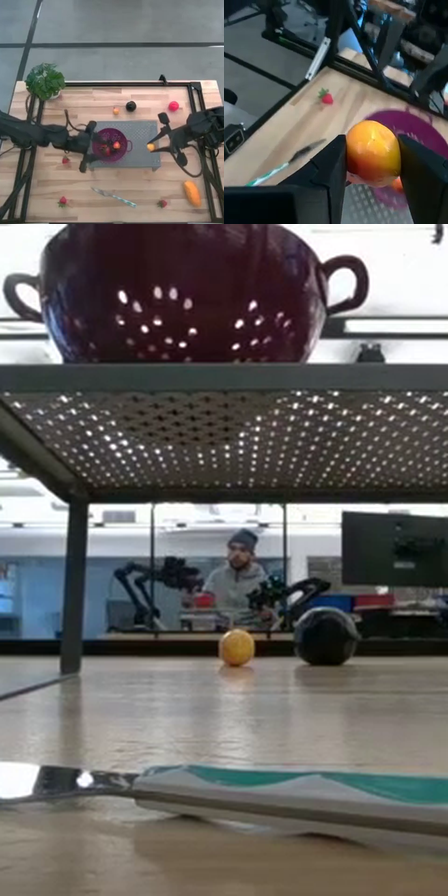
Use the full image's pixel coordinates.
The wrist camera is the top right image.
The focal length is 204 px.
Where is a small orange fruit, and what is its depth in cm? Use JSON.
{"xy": [372, 154], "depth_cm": 9.0}
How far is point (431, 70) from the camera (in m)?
0.234
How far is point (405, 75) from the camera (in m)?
0.835
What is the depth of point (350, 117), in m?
0.593
